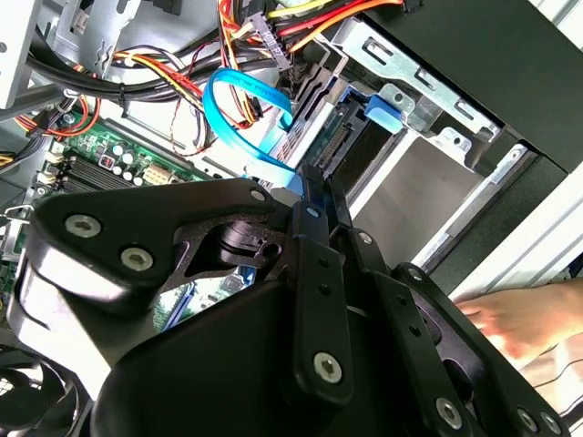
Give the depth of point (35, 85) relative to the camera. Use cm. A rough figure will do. 25 centimetres.
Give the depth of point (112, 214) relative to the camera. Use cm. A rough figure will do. 8 centimetres.
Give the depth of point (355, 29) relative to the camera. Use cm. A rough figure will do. 13 centimetres.
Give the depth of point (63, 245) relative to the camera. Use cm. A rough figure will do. 7 centimetres.
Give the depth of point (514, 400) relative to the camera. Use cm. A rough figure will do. 8 centimetres.
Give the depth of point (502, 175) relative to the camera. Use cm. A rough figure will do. 16 centimetres.
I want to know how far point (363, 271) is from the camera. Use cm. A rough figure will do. 11 centimetres.
